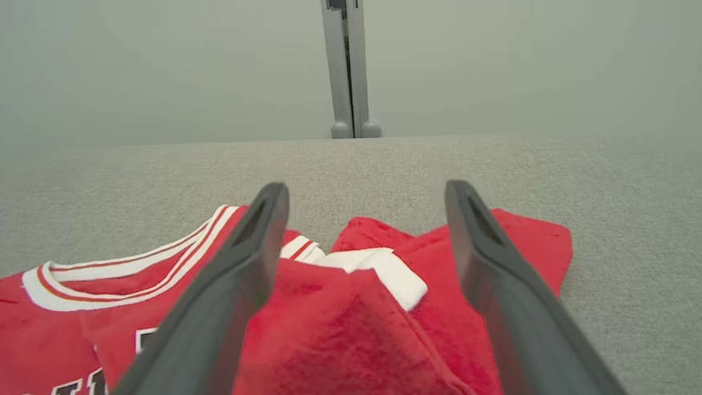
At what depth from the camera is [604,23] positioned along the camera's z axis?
0.68 meters

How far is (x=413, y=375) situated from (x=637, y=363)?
0.497ft

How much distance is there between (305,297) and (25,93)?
102.9 centimetres

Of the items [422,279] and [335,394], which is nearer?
[335,394]

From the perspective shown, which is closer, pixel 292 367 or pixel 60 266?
pixel 292 367

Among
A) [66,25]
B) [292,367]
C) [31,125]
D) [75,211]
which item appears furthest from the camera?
[31,125]

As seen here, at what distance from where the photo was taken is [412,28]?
2.372 ft

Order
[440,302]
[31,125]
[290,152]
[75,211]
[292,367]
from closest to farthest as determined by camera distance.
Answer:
[292,367], [440,302], [75,211], [290,152], [31,125]

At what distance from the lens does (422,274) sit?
0.733 feet

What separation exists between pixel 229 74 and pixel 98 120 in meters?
0.35

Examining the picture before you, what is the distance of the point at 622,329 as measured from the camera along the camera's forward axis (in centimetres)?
24.2

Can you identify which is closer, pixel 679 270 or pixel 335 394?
pixel 335 394

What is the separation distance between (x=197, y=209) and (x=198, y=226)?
3.0 centimetres

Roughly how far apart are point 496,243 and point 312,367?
0.11 m

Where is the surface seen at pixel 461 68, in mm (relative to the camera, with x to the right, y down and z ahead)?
(217, -254, 756)

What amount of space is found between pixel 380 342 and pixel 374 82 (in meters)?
0.69

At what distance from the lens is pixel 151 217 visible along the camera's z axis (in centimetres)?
36.2

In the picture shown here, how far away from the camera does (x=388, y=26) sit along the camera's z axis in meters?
0.72

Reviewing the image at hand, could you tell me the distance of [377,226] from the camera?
0.30 meters

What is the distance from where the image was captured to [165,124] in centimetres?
88.6

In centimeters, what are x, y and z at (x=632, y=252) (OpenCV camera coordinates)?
(20.7, 4.1, 29.2)

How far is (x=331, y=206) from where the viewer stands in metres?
0.35

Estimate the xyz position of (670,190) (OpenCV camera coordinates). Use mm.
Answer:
(295, -6, 358)
